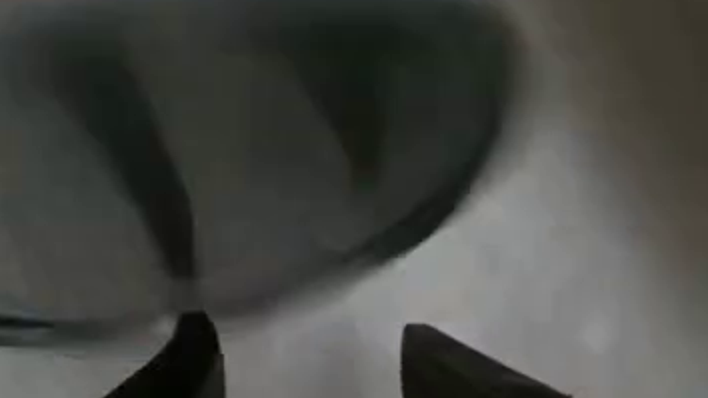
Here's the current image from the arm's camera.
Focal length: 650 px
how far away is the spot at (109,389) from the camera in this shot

12.0 cm.

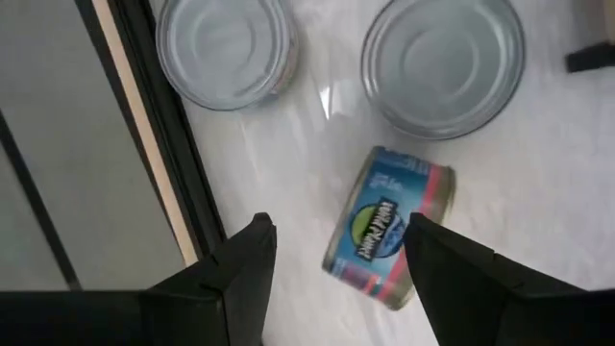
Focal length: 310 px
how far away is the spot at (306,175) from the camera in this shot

22.8 cm.

